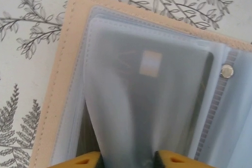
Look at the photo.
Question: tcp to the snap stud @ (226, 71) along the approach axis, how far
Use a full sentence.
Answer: In the pointing direction, the distance still to close between the jaws and the snap stud @ (226, 71) is 17 millimetres.

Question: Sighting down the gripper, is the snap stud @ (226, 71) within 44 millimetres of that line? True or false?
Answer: False

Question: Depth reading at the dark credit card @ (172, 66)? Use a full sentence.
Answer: From where the picture was taken, the dark credit card @ (172, 66) is about 91 millimetres away.

